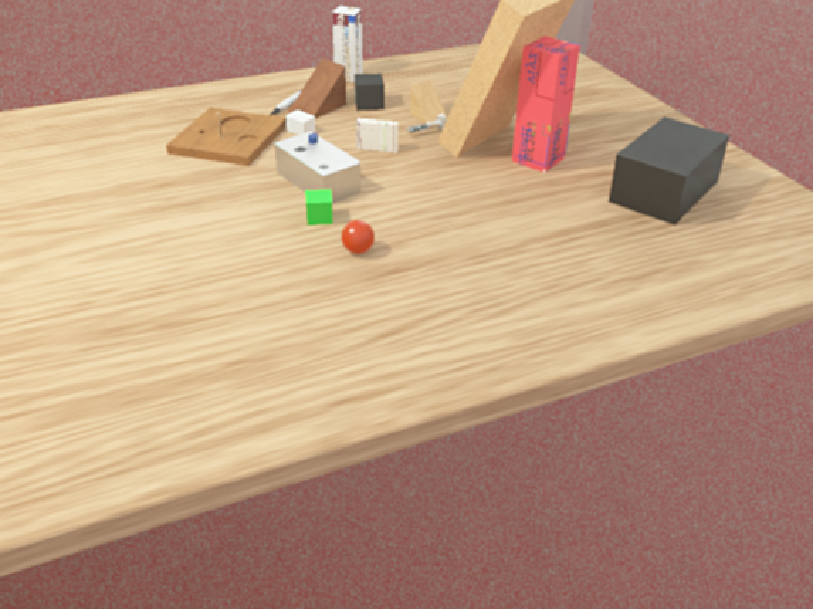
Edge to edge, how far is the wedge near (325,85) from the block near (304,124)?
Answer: About 0.9 in
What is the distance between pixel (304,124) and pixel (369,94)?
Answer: About 5.3 in
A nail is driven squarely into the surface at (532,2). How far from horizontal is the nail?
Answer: About 67°
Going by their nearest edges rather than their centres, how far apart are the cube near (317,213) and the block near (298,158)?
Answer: About 0.5 in
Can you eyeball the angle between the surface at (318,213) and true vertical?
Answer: About 0°
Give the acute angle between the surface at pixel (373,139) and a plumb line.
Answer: About 0°
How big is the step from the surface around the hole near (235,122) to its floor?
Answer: About 0.2 in
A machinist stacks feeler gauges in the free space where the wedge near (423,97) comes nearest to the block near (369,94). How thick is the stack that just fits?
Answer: About 1.7 in
